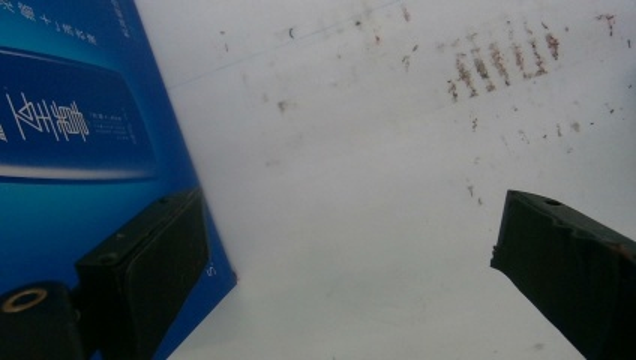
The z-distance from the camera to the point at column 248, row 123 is 23.9cm.
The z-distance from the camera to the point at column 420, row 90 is 22.1cm.
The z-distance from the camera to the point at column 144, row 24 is 24.0cm.
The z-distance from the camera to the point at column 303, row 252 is 24.5cm.
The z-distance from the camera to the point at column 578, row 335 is 6.8cm.
